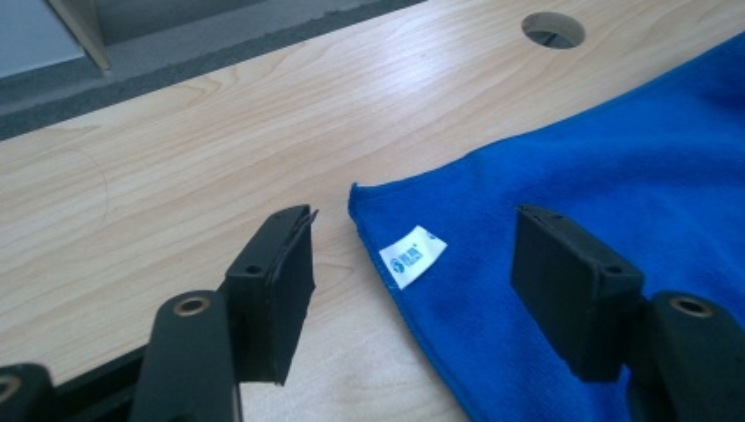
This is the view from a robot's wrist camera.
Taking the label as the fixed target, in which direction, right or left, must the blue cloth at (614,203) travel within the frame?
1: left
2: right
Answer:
1
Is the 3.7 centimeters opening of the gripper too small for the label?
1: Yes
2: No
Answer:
2
